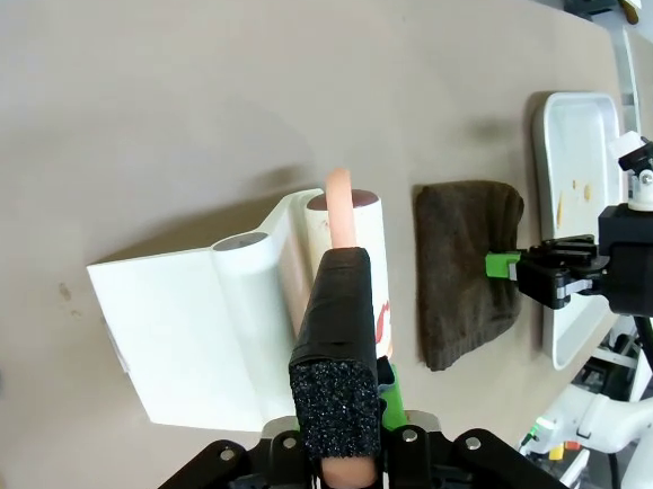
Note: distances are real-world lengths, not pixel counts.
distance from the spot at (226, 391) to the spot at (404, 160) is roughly 211 mm
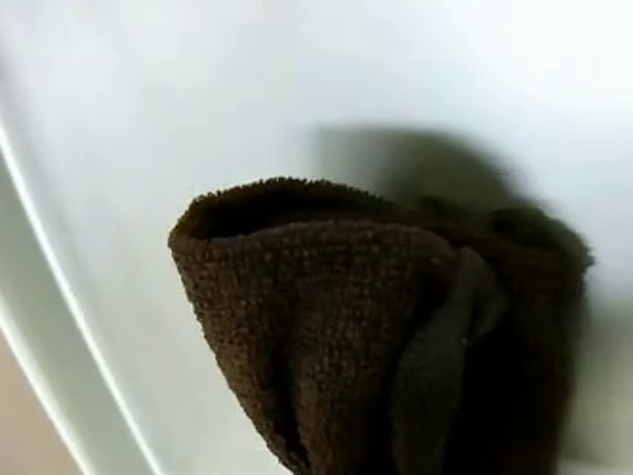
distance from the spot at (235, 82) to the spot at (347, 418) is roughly 86 mm
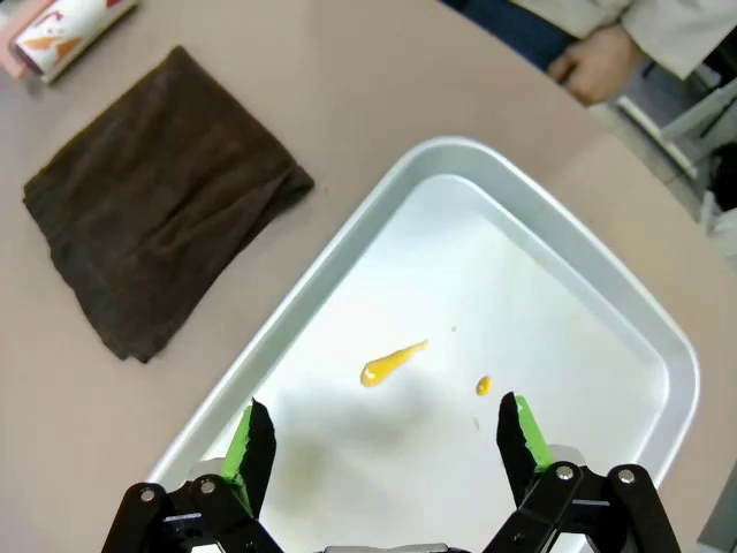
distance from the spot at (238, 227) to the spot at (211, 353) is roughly 77 mm
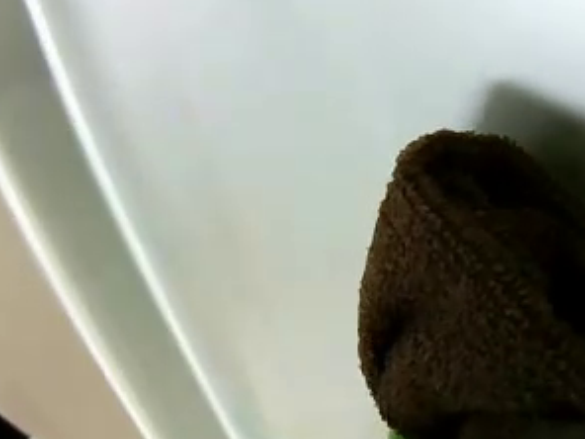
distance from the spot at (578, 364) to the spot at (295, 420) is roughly 160 mm
